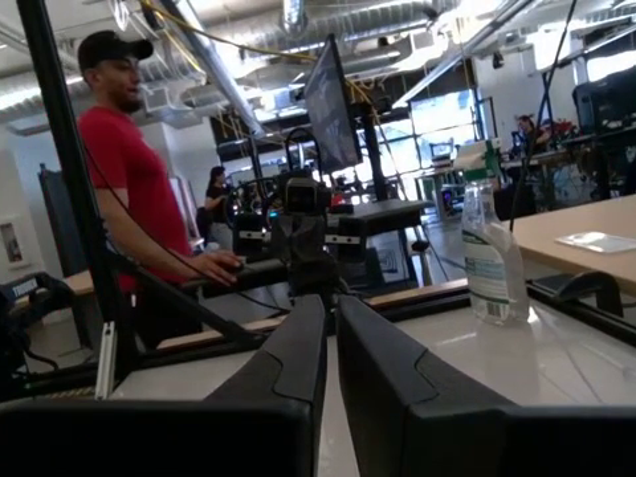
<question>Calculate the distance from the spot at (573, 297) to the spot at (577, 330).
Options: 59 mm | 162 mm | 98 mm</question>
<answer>98 mm</answer>
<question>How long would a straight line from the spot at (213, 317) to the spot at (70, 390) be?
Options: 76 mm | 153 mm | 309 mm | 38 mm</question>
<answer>309 mm</answer>
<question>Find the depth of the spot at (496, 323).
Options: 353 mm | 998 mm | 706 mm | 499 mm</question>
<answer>706 mm</answer>
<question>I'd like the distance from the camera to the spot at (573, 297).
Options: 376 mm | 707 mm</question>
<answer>707 mm</answer>
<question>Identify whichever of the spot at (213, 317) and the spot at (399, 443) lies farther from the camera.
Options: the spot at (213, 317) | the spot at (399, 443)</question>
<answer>the spot at (213, 317)</answer>
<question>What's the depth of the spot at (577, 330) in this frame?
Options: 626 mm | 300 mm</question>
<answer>626 mm</answer>
